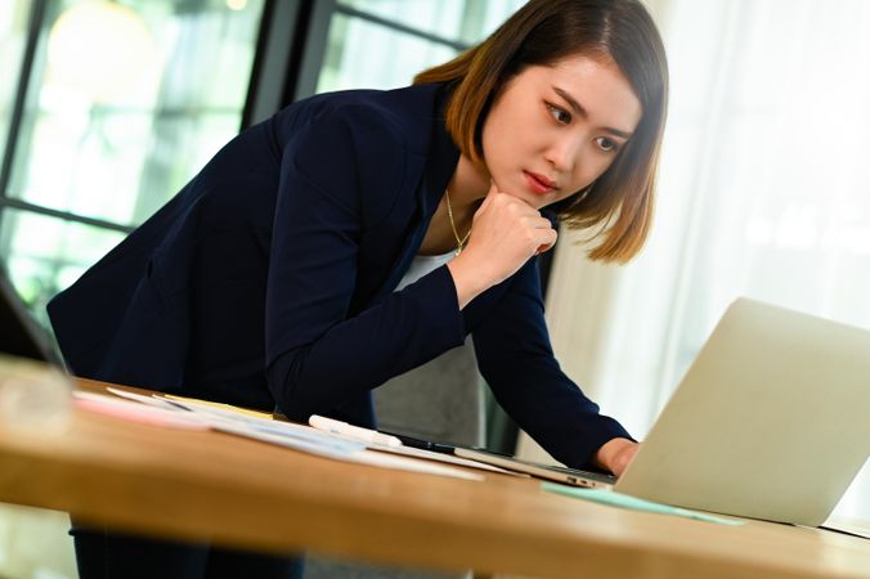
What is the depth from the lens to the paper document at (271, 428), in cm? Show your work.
Edges: (106, 390), (470, 479)
True size across the view ≈ 35.4 cm
Size in pixels = √((470 - 106)² + (479 - 390)²) = 375 px
Focal length ≈ 1900 px
Distance = focal length × true size / size in pixels = 1900 × 35.4 / 375 = 179.4 cm
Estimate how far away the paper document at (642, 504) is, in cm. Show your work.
Edges: (542, 484), (742, 524)
True size across the view ≈ 19.7 cm
Size in pixels = √((742 - 542)² + (524 - 484)²) = 204 px
Distance = focal length × true size / size in pixels = 1900 × 19.7 / 204 = 183.5 cm
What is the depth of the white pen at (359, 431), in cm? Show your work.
Edges: (308, 420), (402, 445)
True size across the view ≈ 10.6 cm
Size in pixels = √((402 - 308)² + (445 - 420)²) = 97 px
Distance = focal length × true size / size in pixels = 1900 × 10.6 / 97 = 207.6 cm
